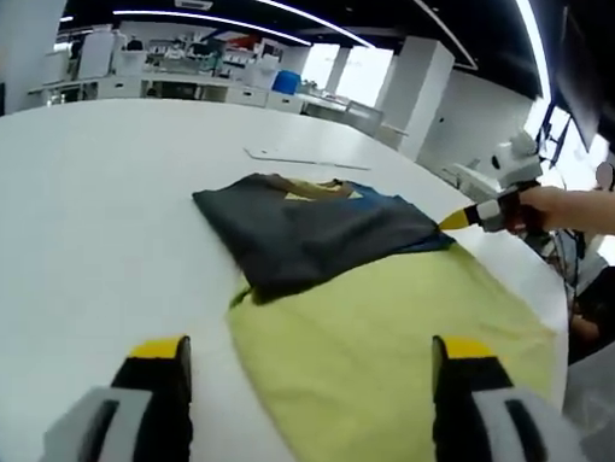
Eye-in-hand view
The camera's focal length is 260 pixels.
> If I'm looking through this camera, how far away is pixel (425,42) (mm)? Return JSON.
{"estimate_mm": 3090}
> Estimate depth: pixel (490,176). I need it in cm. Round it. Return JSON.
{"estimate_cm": 372}
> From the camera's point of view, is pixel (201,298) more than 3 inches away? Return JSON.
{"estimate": true}
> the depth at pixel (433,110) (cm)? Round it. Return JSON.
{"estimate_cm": 377}
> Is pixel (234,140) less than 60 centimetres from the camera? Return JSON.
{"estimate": true}
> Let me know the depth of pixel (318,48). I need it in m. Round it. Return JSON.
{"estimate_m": 5.79}
